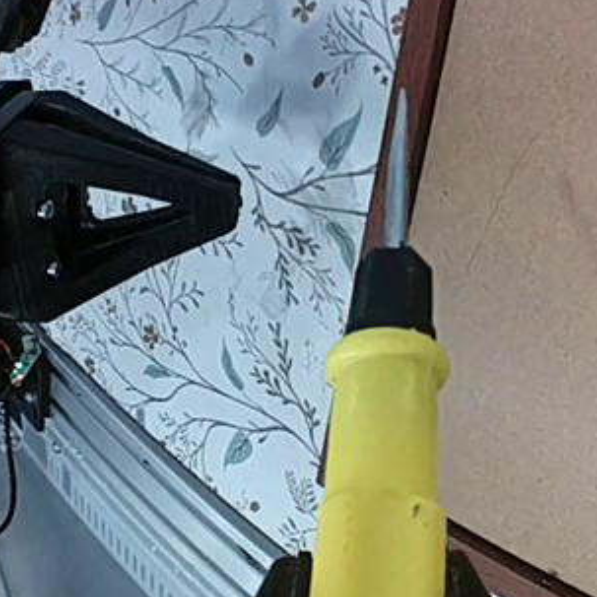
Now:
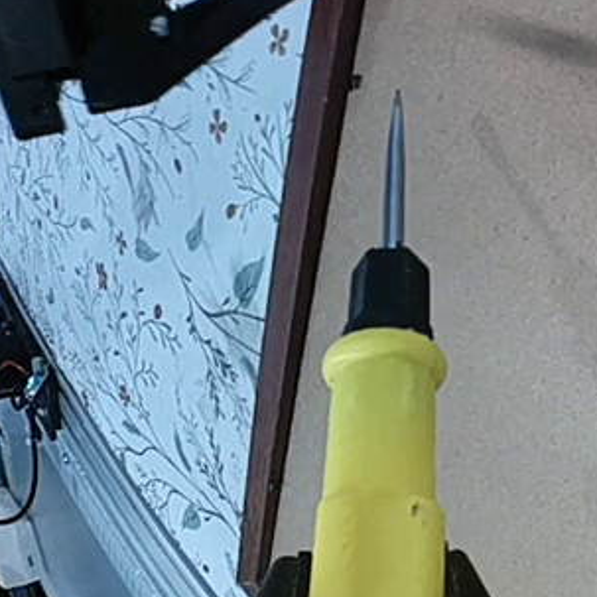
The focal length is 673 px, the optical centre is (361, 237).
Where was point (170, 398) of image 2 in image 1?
[220, 311]
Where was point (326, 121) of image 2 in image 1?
out of view
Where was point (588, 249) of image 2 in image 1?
out of view
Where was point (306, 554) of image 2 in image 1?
on the gripper
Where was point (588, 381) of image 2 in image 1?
out of view
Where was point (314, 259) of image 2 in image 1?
[436, 76]
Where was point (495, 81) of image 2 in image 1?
out of view
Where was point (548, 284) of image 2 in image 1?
out of view
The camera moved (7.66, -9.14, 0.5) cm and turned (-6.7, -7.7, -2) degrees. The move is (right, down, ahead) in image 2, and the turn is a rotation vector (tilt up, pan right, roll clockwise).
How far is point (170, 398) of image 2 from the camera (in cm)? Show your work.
In image 1: (220, 311)
Lens distortion: too large to triangulate
Depth by eye ≈ 34.9 cm
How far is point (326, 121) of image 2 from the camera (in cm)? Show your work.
In image 1: out of view, so can't triangulate
Depth by eye ≈ 20.2 cm
